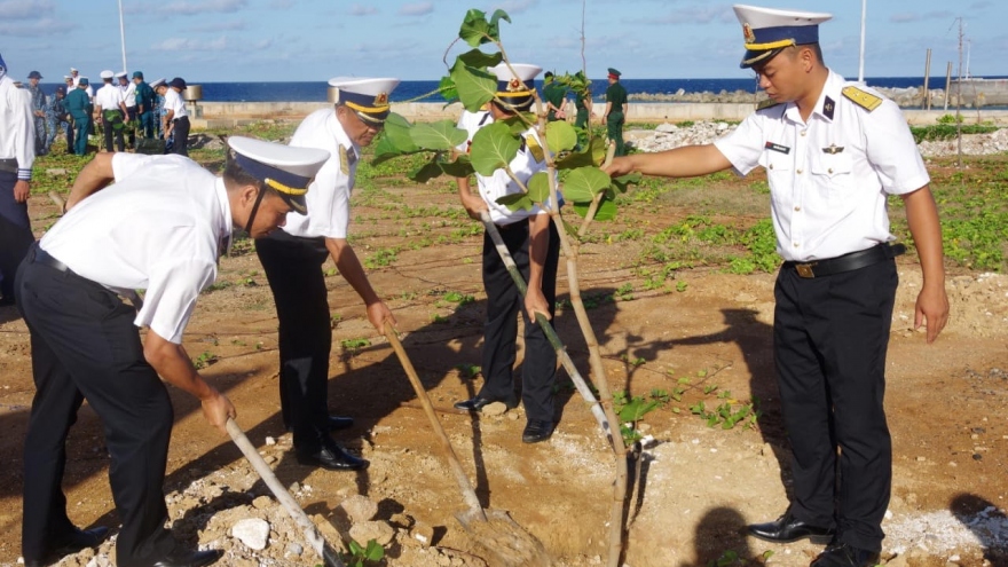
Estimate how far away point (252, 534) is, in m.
3.637
